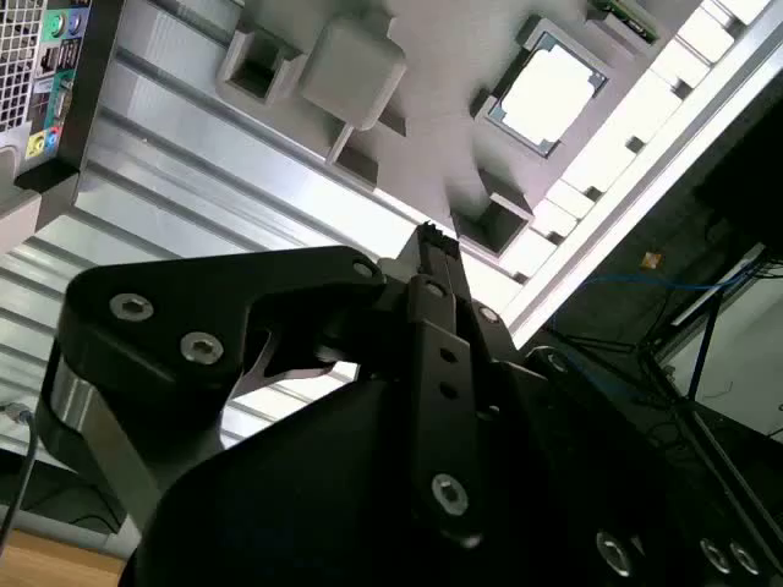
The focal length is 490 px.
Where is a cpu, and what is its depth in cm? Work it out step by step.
Pixel: (551, 92)
Edges: (517, 75), (577, 116)
Size in the image = √((577 − 517)² + (116 − 75)²) = 73 px
Real size ≈ 4.4 cm
Depth = focal length × real size ÷ size in the image = 490 × 4.4 ÷ 73 = 29.5 cm
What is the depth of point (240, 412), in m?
0.446
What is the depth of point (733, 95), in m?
0.296
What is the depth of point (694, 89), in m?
0.295
